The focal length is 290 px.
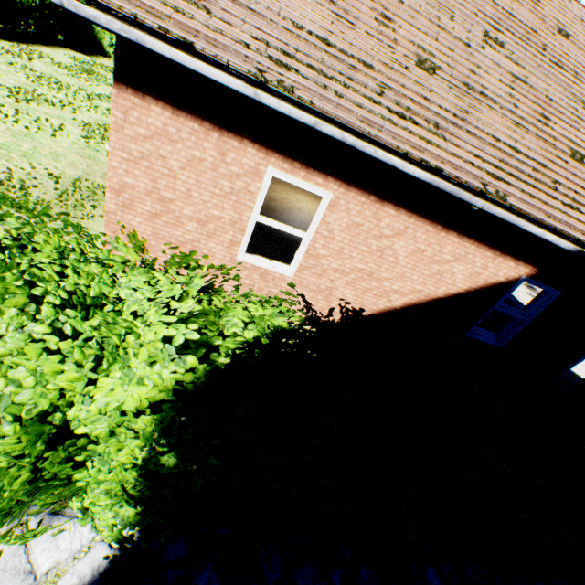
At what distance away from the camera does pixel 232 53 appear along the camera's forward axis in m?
3.37

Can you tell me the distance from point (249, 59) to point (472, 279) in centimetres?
498

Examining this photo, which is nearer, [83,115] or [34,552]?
[34,552]

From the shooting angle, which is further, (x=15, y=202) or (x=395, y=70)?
(x=395, y=70)

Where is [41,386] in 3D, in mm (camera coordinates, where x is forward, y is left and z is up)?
(1312, 1126, -420)

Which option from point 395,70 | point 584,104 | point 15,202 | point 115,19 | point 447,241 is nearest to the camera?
point 15,202

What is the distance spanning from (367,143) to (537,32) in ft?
18.7

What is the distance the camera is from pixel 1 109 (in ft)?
27.3

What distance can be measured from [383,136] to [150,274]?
3.43m

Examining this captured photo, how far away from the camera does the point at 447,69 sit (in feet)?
15.4

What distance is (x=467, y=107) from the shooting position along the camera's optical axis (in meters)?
4.62

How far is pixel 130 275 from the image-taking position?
6.57 feet

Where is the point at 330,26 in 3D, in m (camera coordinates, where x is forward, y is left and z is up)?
(4.02, -0.52, 3.65)

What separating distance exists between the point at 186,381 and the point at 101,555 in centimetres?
220

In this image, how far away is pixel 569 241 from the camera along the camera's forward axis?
485 centimetres

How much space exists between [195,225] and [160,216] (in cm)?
53

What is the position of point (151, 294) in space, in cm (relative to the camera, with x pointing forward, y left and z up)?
(195, 94, -2)

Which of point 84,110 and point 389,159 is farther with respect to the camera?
point 84,110

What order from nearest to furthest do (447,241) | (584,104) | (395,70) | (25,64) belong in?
(395,70) < (447,241) < (584,104) < (25,64)

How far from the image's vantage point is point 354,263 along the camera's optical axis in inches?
203

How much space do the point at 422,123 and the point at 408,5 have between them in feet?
7.69

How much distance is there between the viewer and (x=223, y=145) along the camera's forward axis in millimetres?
4016

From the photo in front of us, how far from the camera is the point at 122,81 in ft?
11.7
